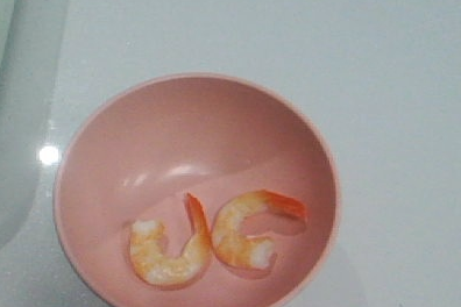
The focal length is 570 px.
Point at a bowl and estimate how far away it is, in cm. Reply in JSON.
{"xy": [211, 136], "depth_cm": 32.4}
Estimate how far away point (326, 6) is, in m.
0.394
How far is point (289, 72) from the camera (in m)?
0.373
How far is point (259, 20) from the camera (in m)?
0.390
